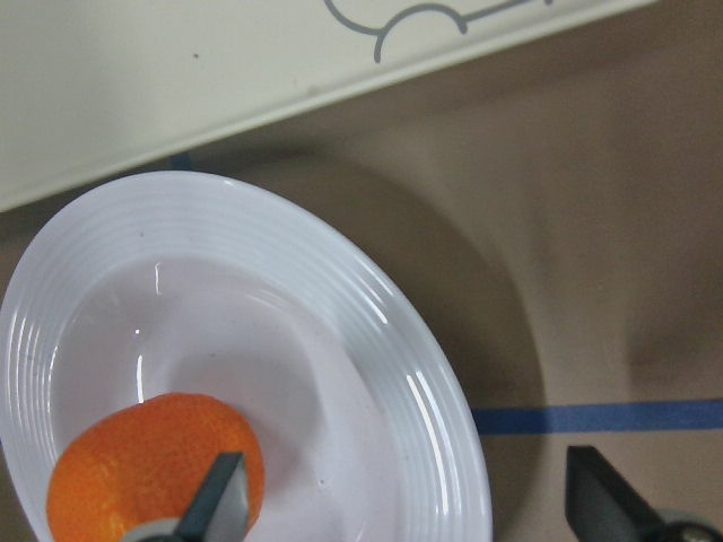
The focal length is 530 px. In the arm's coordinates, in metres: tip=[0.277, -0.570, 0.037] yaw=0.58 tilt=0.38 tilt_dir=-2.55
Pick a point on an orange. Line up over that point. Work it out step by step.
Orange: pixel (133, 471)
Spot straight below the gripper: (417, 439)
Error right in the picture ≈ -0.085 m
Error up in the picture ≈ -0.008 m
Picture right, in the arm's axes = (cos(yaw), sin(yaw)) = (cos(0.58), sin(0.58)) = (0.836, 0.548)
Picture up, in the arm's axes = (-sin(yaw), cos(yaw)) = (-0.548, 0.836)
Move = error right · picture right + error up · picture up = -0.085 · (0.836, 0.548) + (-0.008) · (-0.548, 0.836) = (-0.067, -0.053) m
New position = tip + move = (0.277, -0.570) + (-0.067, -0.053) = (0.210, -0.623) m
Distance to move = √((-0.067)² + (-0.053)²) = 0.085 m
Already lined up (within 0.02 m)? 0.085 ≥ 0.02, so no
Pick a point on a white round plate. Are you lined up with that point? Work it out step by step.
White round plate: pixel (174, 281)
Spot straight below the gripper: (417, 439)
Error right in the picture ≈ -0.099 m
Error up in the picture ≈ 0.049 m
Picture right, in the arm's axes = (cos(yaw), sin(yaw)) = (cos(0.58), sin(0.58)) = (0.836, 0.548)
Picture up, in the arm's axes = (-sin(yaw), cos(yaw)) = (-0.548, 0.836)
Move = error right · picture right + error up · picture up = -0.099 · (0.836, 0.548) + 0.049 · (-0.548, 0.836) = (-0.110, -0.013) m
New position = tip + move = (0.277, -0.570) + (-0.110, -0.013) = (0.167, -0.583) m
Distance to move = √((-0.110)² + (-0.013)²) = 0.111 m
Lined up (within 0.02 m)? 0.111 ≥ 0.02, so no
